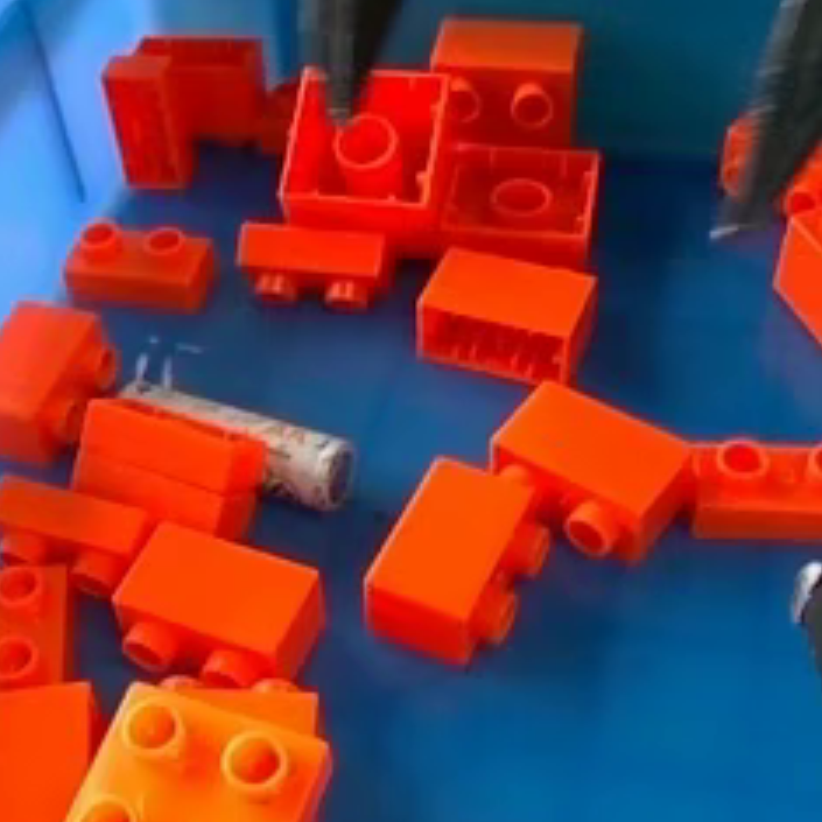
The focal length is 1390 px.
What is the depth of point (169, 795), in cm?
18.3
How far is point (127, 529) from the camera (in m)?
0.232
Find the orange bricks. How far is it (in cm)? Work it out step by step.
Pixel: (466, 187)
Opposite edges: (447, 193), (597, 210)
Size in the image = √((597 - 447)² + (210 - 193)²) = 151 px
Real size ≈ 2.9 cm
Depth = focal length · real size / size in the image = 1390 · 2.9 / 151 = 26.7 cm
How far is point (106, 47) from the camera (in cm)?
30.2
